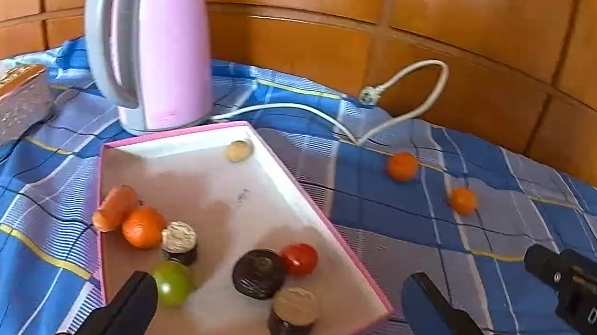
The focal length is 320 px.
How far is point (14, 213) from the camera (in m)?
0.26
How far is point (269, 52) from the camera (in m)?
0.55
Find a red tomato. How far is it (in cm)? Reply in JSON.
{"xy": [300, 256], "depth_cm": 24.9}
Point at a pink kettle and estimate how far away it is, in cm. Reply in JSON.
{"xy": [145, 19], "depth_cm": 31.7}
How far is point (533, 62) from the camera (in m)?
0.44
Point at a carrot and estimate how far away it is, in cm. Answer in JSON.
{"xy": [122, 197], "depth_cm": 26.5}
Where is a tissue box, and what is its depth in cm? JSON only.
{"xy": [8, 102], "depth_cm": 34.3}
